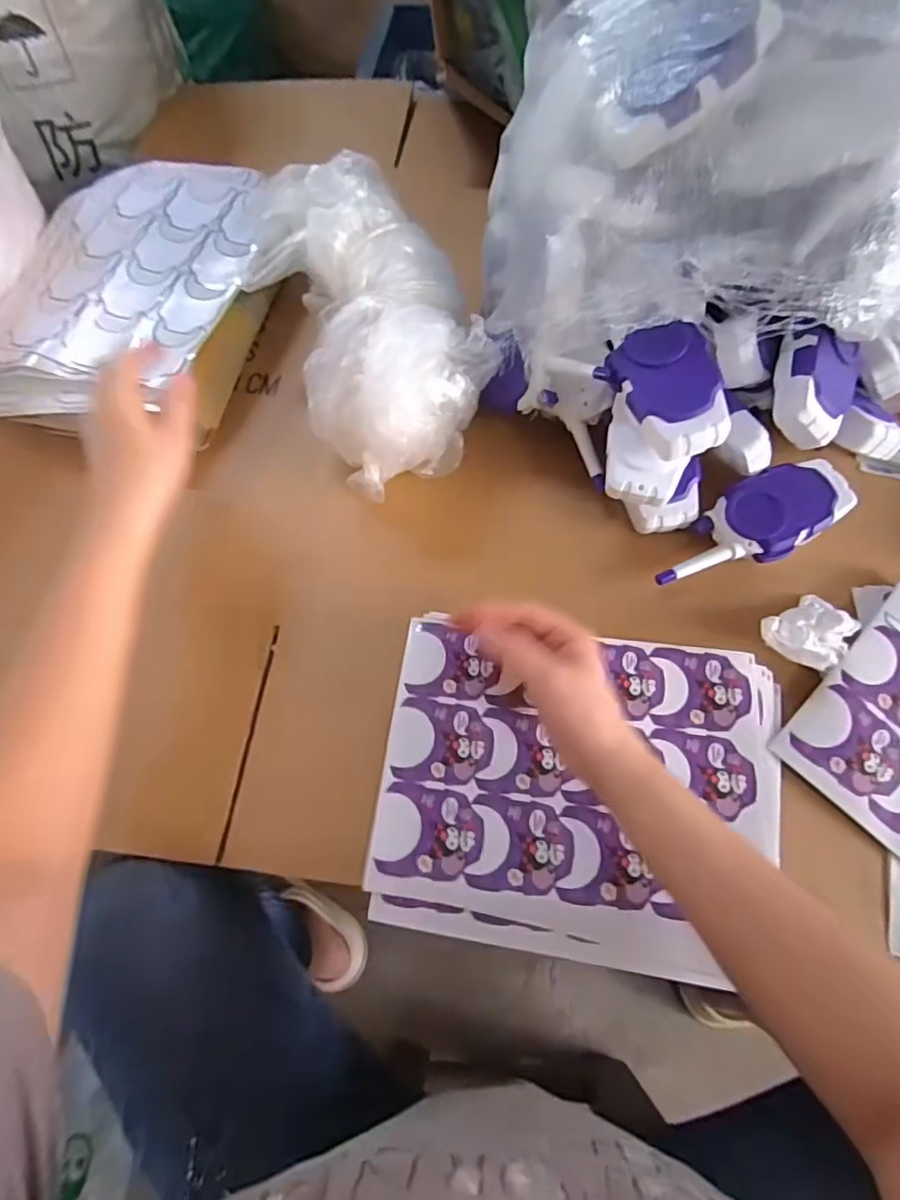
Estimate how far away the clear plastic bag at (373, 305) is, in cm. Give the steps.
Endpoints: (282, 167), (454, 470)
True size ≈ 29.3 cm
Apparent size = √((454 - 282)² + (470 - 167)²) = 348 px
Focal length ≈ 570 px
Depth = focal length · true size / apparent size = 570 · 29.3 / 348 = 48.0 cm
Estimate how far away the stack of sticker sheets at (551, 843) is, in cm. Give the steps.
Endpoints: (382, 762), (779, 833)
True size ≈ 28.2 cm
Apparent size = √((779 - 382)² + (833 - 762)²) = 403 px
Depth = focal length · true size / apparent size = 570 · 28.2 / 403 = 39.9 cm
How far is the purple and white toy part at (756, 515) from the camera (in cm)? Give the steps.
Endpoints: (658, 585), (832, 465)
True size ≈ 16.5 cm
Apparent size = √((832 - 658)² + (585 - 465)²) = 211 px
Depth = focal length · true size / apparent size = 570 · 16.5 / 211 = 44.6 cm
